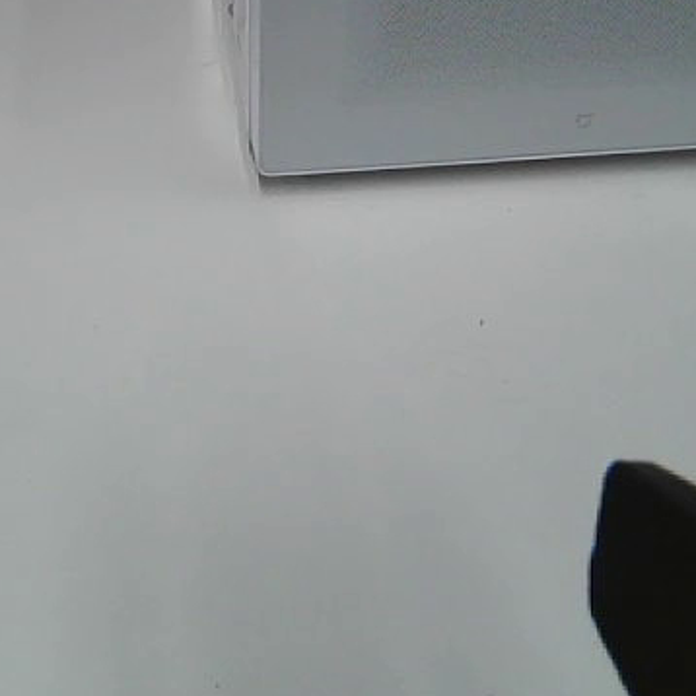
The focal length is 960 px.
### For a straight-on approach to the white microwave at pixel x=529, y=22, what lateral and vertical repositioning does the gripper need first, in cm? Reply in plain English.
15.5 cm to the right and 2.8 cm up in the gripper's frame.

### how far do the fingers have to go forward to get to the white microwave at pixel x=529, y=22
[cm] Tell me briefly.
Still 36.8 cm.

